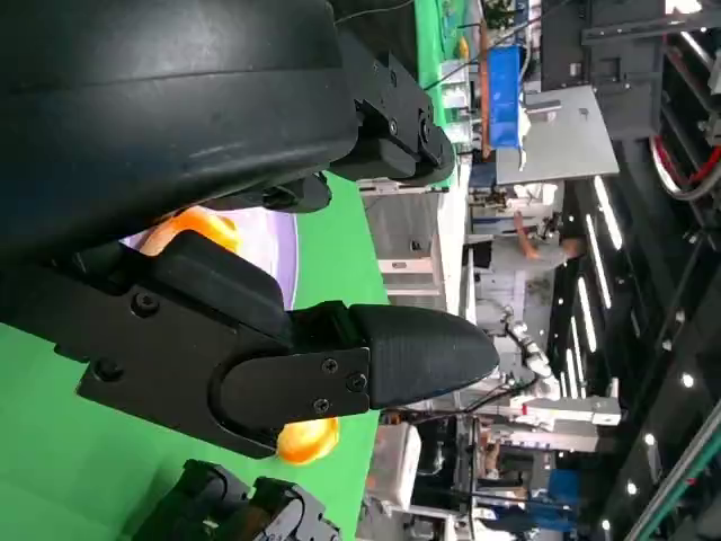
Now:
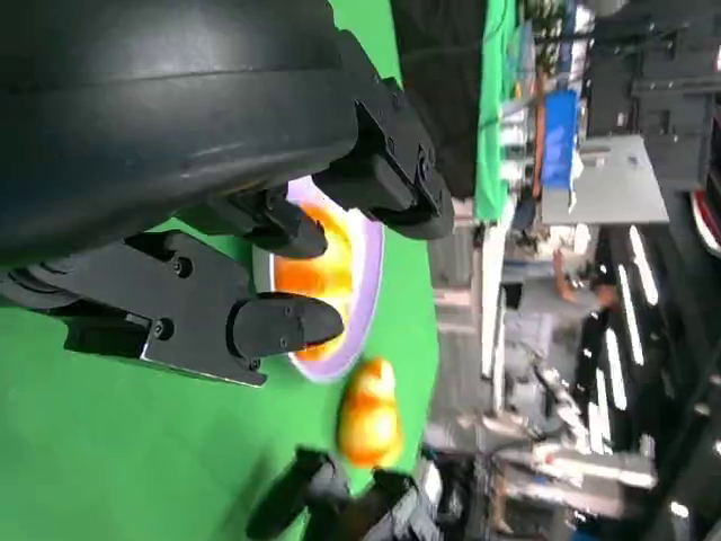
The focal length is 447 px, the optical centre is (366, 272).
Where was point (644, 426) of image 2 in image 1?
[617, 366]
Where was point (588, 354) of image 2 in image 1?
[561, 302]
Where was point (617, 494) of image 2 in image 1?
[596, 433]
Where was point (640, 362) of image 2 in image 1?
[609, 306]
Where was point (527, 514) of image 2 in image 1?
[511, 462]
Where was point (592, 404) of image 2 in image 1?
[569, 349]
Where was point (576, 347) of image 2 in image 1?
[550, 297]
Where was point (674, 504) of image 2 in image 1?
[648, 436]
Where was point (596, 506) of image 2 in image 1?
[578, 446]
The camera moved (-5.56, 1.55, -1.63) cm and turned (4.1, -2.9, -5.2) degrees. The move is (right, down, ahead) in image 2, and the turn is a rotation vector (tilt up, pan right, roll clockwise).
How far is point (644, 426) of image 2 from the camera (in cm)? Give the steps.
Match in image 1: (617, 366)
Lens distortion: small
Corrected for the turn = (617, 366) rotated by (-4.1, 2.9, 5.2) degrees = (641, 428)
Disparity in x = 641 - 644 = -3 px, too small to triangulate
Depth by eye: about 498.9 cm
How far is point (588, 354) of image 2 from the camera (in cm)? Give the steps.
Match in image 1: (561, 302)
Lens distortion: small
Corrected for the turn = (561, 302) rotated by (-4.1, 2.9, 5.2) degrees = (585, 355)
Disparity in x = 585 - 588 = -3 px, too small to triangulate
Depth by eye: about 523.7 cm
